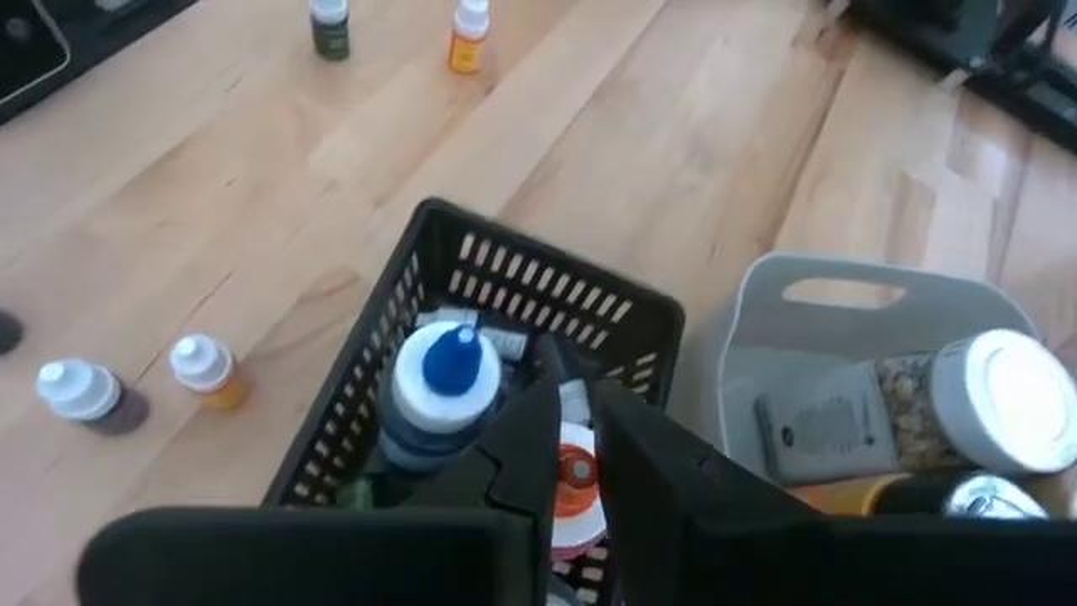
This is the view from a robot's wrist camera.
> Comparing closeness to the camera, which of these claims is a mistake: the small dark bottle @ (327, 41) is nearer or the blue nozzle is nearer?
The small dark bottle is nearer.
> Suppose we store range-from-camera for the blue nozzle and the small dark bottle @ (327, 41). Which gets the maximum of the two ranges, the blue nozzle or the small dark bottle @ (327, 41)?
The small dark bottle.
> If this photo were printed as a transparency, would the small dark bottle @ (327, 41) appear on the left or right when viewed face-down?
Right.
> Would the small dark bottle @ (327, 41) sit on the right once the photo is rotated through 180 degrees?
Yes.
